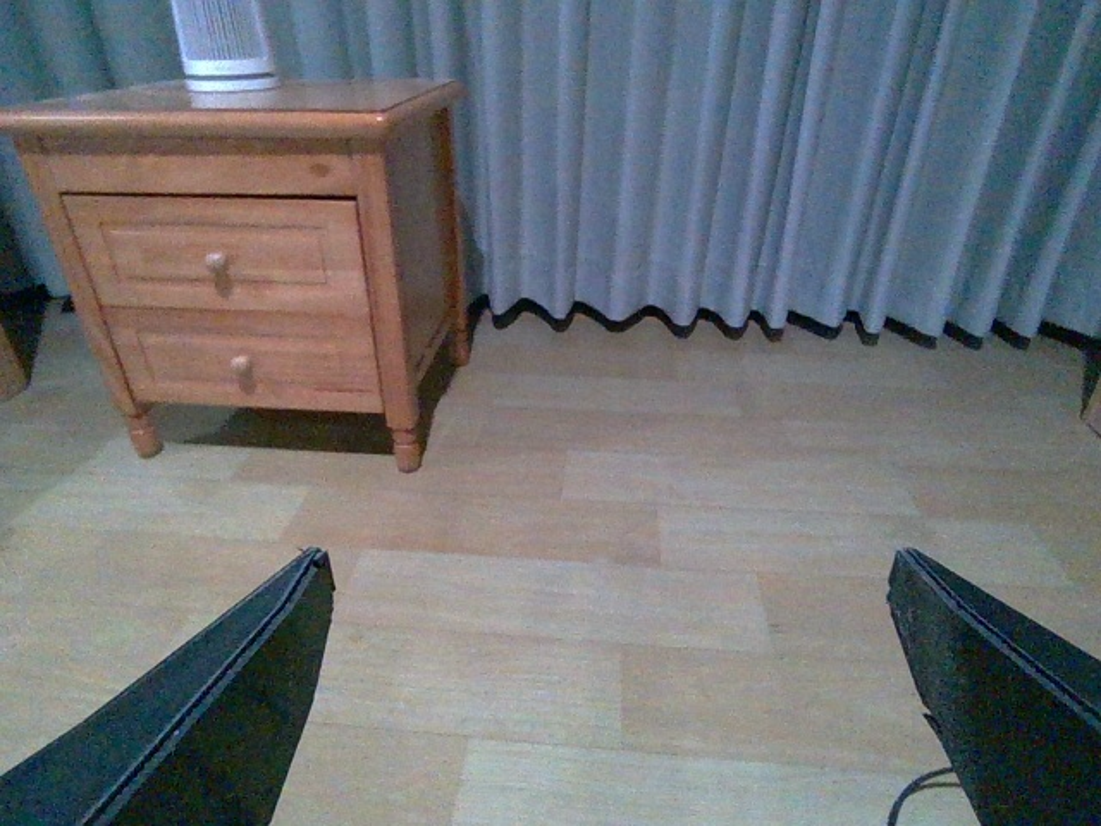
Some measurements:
Planning a pinch grasp: is the drawer at <196, 253> narrower than the 30 cm finger gap?
a) Yes
b) No
a)
Longest side of the drawer at <196, 253> — how long?
a) 35.1 cm
b) 9.9 cm
c) 18.6 cm
a)
